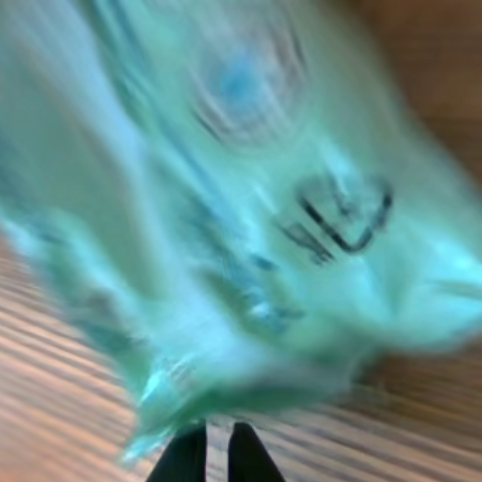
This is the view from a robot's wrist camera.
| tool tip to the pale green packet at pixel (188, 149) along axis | 0.9cm |
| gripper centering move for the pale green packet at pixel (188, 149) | 0.4cm to the left, 5.5cm up |
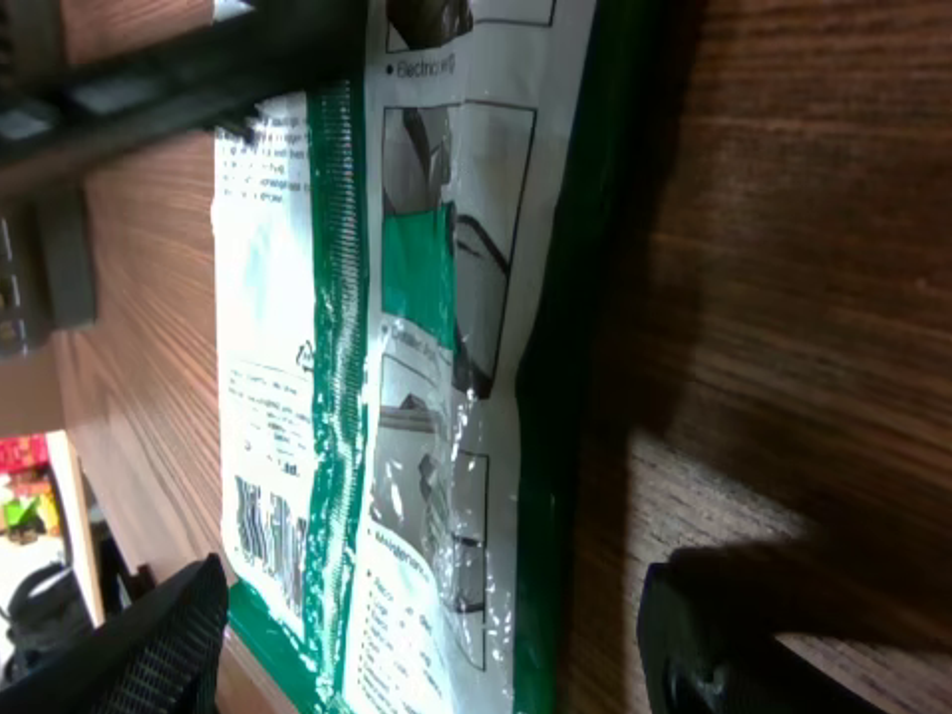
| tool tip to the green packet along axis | 5.9cm |
